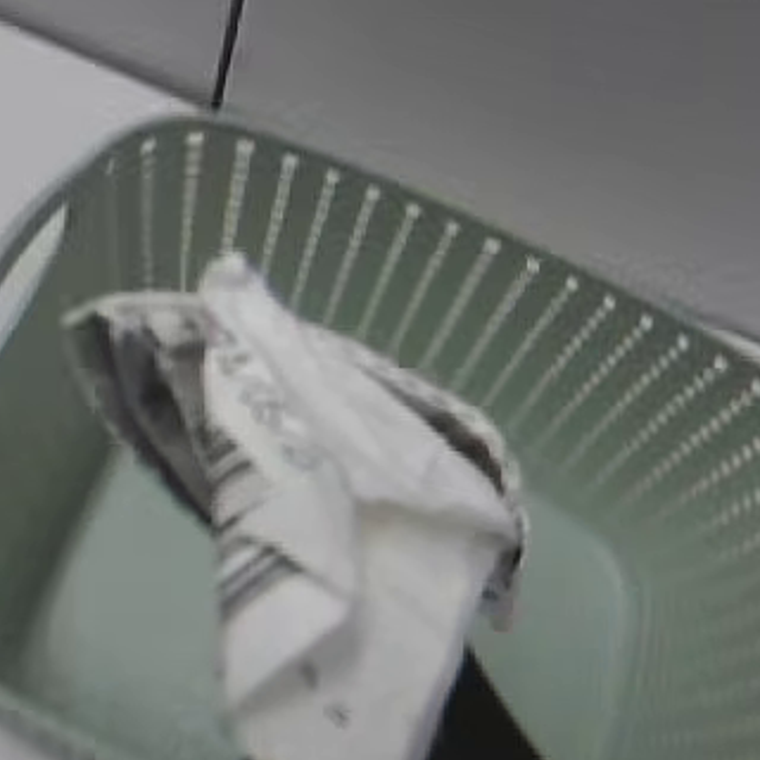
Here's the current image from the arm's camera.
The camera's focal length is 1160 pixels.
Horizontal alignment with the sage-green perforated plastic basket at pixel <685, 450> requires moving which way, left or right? right
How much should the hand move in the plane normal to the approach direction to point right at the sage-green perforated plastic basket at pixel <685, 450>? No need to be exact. 85 mm right, 54 mm down
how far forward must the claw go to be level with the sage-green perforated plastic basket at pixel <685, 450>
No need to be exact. 196 mm
